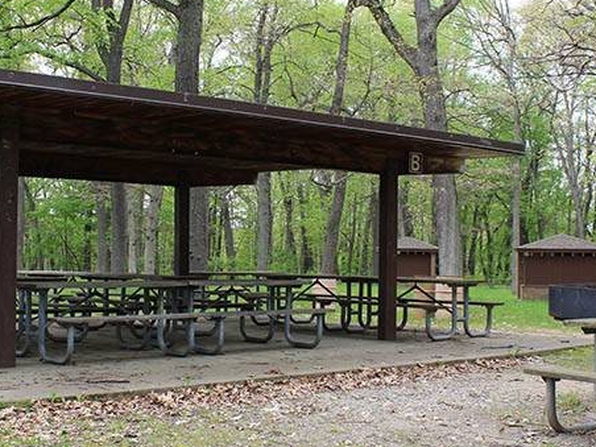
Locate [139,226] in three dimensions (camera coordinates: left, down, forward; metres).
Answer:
(6.52, 0.11, 33.35)

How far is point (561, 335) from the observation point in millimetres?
11871

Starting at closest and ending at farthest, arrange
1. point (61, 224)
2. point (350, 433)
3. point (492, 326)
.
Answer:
point (350, 433) → point (492, 326) → point (61, 224)

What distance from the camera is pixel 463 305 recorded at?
436 inches

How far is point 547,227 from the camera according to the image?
4025 cm

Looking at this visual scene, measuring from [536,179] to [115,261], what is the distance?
22581 mm

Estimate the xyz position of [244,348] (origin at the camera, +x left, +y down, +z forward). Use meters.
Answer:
(0.60, 1.39, 9.09)

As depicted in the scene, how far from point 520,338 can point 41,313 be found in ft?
21.1

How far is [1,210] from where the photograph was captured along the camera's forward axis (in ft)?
23.1

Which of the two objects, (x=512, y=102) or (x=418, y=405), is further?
(x=512, y=102)

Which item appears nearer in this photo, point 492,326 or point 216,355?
point 216,355

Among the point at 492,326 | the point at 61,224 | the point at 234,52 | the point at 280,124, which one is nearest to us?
the point at 280,124

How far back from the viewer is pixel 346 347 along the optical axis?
944 cm

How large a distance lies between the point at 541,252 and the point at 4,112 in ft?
61.1

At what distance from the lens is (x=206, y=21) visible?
2375 centimetres

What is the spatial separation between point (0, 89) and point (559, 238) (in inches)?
783

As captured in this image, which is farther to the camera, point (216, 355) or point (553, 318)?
point (553, 318)

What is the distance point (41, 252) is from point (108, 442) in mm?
33262

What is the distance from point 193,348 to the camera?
8.48 m

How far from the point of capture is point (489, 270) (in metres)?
42.5

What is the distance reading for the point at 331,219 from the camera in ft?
75.1

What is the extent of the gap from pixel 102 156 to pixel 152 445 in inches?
283

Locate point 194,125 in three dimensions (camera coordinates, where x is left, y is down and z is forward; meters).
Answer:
(1.11, -1.04, 8.73)
